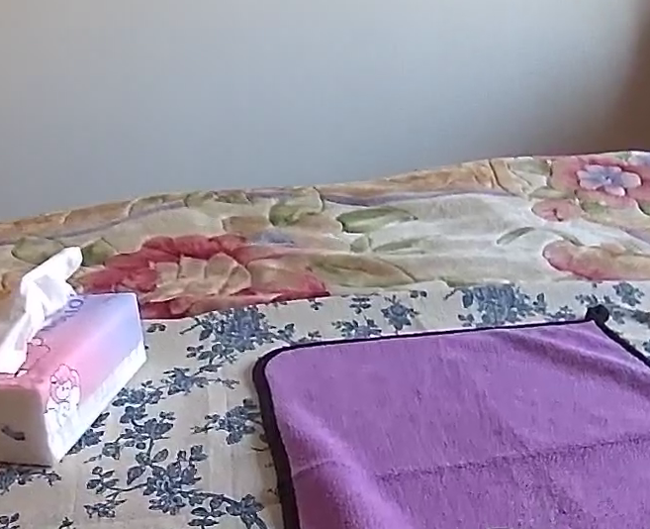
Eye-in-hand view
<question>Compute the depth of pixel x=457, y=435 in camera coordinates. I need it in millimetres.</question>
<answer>380 millimetres</answer>
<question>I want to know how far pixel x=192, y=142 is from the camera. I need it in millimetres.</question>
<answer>1560 millimetres</answer>
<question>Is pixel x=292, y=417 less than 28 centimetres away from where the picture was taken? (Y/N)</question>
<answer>N</answer>
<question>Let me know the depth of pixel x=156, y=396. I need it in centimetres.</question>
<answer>44.4 centimetres</answer>
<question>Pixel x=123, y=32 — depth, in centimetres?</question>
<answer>146.4 centimetres</answer>
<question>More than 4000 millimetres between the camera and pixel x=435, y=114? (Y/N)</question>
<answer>N</answer>
